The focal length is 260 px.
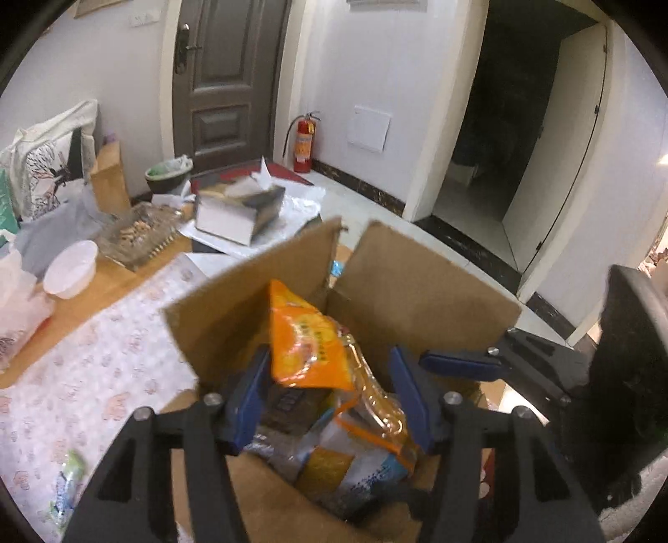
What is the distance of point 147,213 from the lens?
16.84 inches

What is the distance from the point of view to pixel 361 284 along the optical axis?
21.2 centimetres

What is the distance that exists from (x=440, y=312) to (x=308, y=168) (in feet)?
6.598

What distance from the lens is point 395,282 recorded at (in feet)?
0.662

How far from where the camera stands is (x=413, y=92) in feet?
3.720

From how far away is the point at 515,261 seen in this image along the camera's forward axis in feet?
4.850

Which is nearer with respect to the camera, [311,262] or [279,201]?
[311,262]

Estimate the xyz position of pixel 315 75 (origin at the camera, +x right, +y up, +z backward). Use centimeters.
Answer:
(-14.2, 161.2, -150.6)

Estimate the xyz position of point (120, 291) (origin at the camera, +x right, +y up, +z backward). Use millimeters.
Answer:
(-345, -14, -308)

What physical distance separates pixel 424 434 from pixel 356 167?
1868 mm

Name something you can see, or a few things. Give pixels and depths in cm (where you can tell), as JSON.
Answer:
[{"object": "orange snack pouch", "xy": [308, 346], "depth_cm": 10.8}, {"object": "small green wrapped snack", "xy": [67, 488]}, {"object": "open cardboard box", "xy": [422, 300], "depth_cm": 19.3}, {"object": "tissue box", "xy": [238, 208], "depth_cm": 33.2}, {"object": "dark door", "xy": [234, 79], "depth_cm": 136.0}, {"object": "red fire extinguisher", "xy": [304, 142], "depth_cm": 173.5}]

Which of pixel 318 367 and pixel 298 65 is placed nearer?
pixel 318 367

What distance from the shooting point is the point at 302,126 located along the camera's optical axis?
65.28 inches

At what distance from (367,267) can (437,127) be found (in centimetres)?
140.1

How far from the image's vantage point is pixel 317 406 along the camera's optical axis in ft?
0.523

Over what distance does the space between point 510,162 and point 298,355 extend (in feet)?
9.130

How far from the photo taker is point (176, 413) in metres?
0.066
